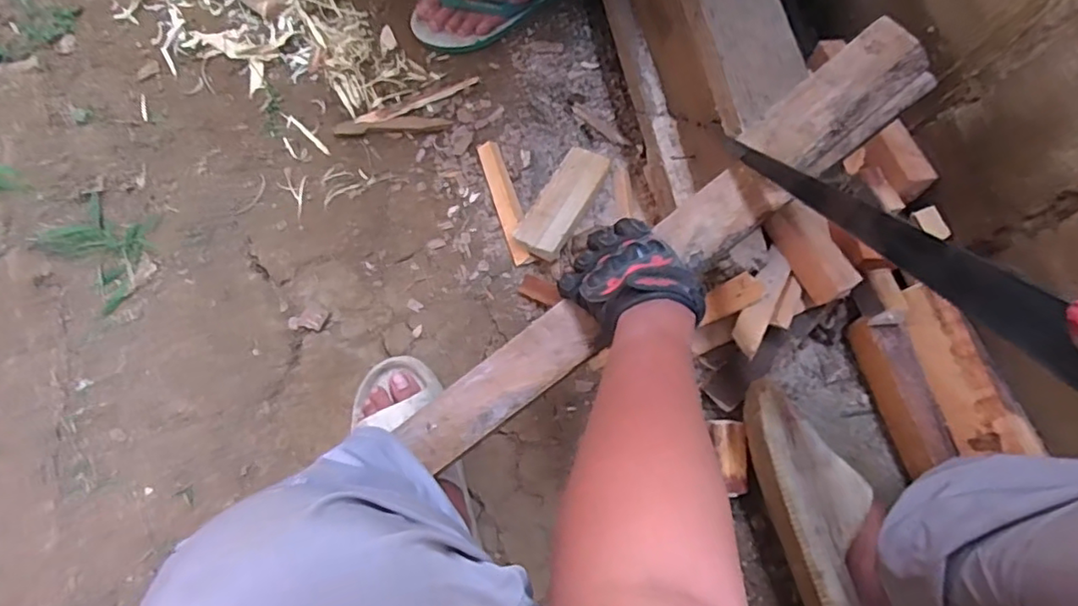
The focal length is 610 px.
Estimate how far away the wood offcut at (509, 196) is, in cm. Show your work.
Endpoints: (486, 141), (527, 264)
True size ≈ 17.2 cm
Size in the image = √((527 − 486)² + (264 − 141)²) = 130 px
Depth = focal length × true size ÷ size in the image = 610 × 17.2 ÷ 130 = 80.7 cm
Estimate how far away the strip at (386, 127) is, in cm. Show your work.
Endpoints: (333, 128), (452, 122)
True size ≈ 16.4 cm
Size in the image = √((452 − 333)² + (128 − 122)²) = 119 px
Depth = focal length × true size ÷ size in the image = 610 × 16.4 ÷ 119 = 84.1 cm
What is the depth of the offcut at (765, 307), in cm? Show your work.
Endpoints: (783, 255), (740, 349)
True size ≈ 12.0 cm
Size in the image = √((783 − 740)² + (349 − 255)²) = 103 px
Depth = focal length × true size ÷ size in the image = 610 × 12.0 ÷ 103 = 71.1 cm
